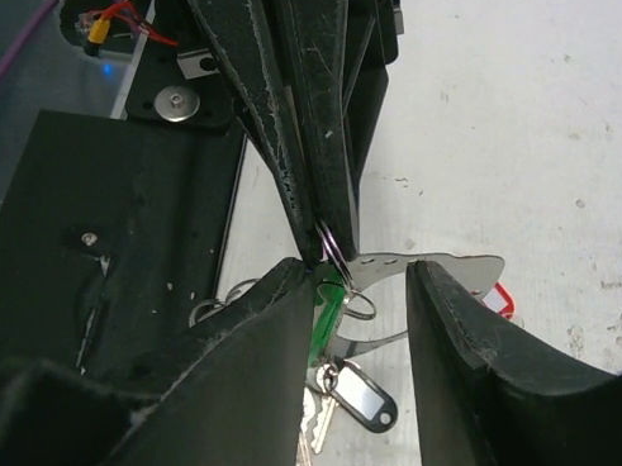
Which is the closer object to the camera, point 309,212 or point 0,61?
point 309,212

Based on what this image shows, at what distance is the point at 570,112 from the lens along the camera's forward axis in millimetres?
409

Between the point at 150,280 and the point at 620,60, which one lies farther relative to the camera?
the point at 620,60

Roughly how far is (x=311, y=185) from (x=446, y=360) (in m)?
0.064

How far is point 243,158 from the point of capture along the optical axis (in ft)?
1.247

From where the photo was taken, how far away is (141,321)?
0.332 metres

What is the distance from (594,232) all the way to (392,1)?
272 millimetres

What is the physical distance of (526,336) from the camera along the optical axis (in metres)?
0.090

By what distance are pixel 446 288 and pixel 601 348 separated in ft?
0.904

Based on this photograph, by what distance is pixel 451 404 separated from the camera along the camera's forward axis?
0.295ft

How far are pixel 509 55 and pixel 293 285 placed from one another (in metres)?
0.378

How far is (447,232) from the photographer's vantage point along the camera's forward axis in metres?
0.363

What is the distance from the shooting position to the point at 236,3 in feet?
0.436

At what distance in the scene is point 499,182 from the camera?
0.380 m

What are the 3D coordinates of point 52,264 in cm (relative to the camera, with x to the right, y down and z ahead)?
(-15.1, 1.8, 34.2)

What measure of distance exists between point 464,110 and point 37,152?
0.296m

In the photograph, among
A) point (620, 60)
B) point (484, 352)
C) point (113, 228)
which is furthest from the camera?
point (620, 60)

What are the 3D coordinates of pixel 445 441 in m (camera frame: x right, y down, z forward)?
(0.024, 0.037, 0.098)

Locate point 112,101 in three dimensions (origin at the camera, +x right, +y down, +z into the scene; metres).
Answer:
(-0.137, -0.091, 0.393)

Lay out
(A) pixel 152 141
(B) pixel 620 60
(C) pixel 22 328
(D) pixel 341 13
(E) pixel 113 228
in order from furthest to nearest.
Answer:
(B) pixel 620 60, (A) pixel 152 141, (E) pixel 113 228, (C) pixel 22 328, (D) pixel 341 13

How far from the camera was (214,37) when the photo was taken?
0.136 m

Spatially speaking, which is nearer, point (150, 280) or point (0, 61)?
point (150, 280)

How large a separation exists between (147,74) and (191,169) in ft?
0.269
